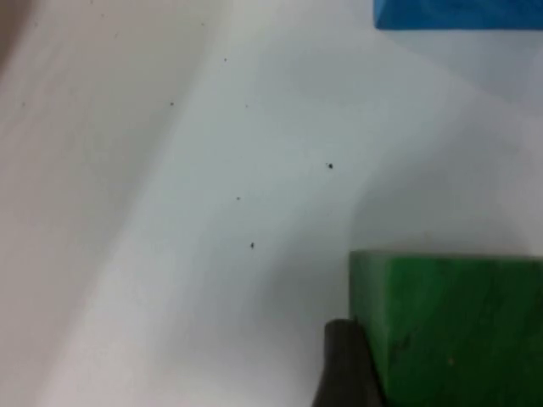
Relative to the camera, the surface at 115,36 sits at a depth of 14.5 centimetres.
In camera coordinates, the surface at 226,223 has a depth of 14.1 centimetres.
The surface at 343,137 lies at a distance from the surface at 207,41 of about 4.6 centimetres.
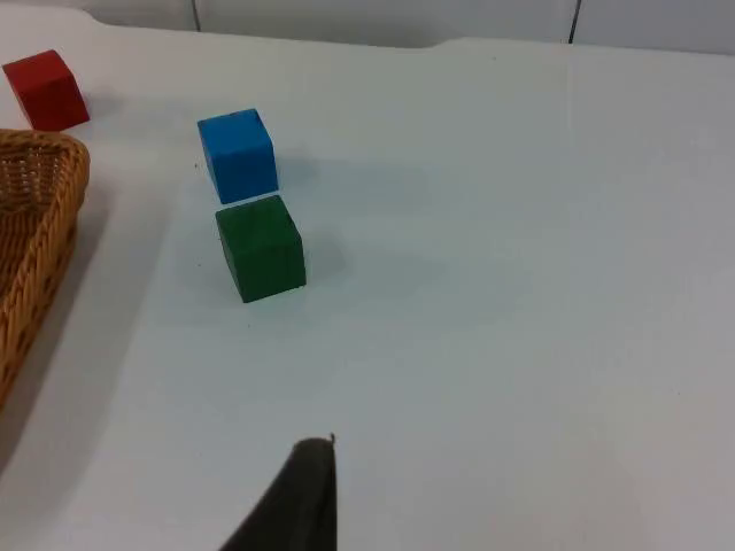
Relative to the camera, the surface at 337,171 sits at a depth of 59.9 centimetres.
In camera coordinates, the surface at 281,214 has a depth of 49.3 centimetres.
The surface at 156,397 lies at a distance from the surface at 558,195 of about 35.0 centimetres.
